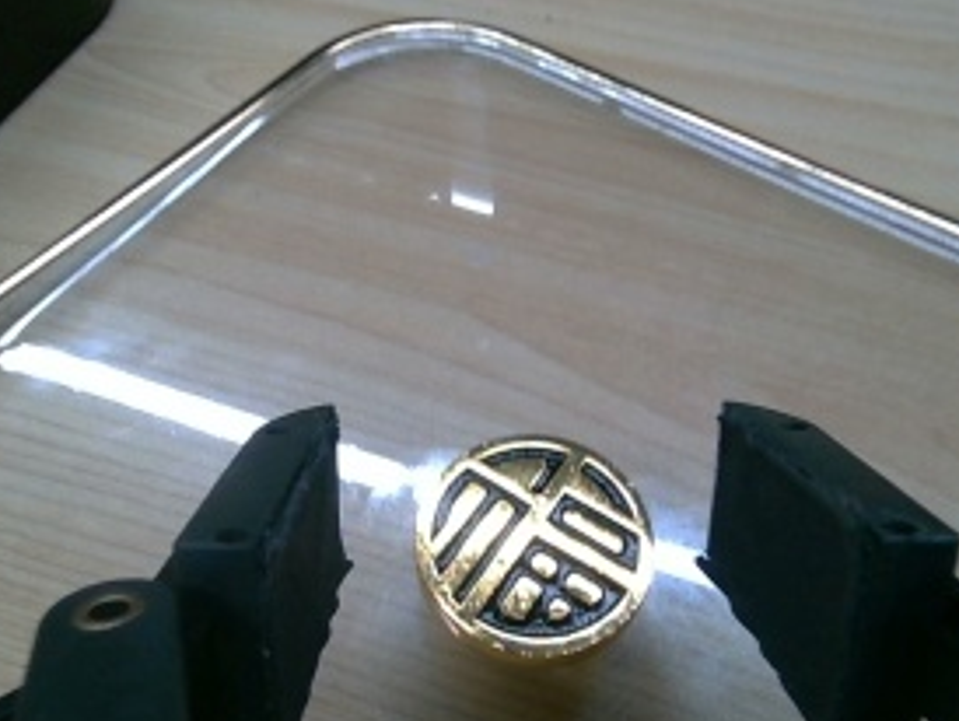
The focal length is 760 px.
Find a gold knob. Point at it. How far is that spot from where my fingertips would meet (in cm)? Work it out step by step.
Where the fingertips would meet: at (524, 450), depth ≈ 11.2 cm
Gold knob: at (533, 547), depth ≈ 11.2 cm
Forward = object depth - fingertip depth = 11.2 - 11.2 = 0.0 cm
Right of the fingertips ≈ 0.1 cm
Down from the fingertips ≈ 1.4 cm
Total distance = sqrt(forward^2 + right^2 + down^2) = sqrt(0.0^2 + 0.1^2 + 1.4^2) = 1.4 cm
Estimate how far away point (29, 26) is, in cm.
19.7
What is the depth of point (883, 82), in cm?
20.7
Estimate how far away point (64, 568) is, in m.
0.134
